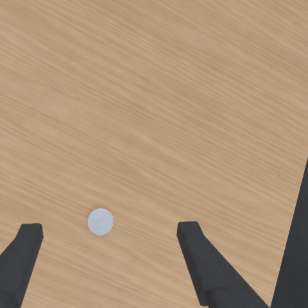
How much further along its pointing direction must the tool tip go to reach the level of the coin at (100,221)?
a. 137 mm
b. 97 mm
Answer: b
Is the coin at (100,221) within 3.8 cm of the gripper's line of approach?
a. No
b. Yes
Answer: a
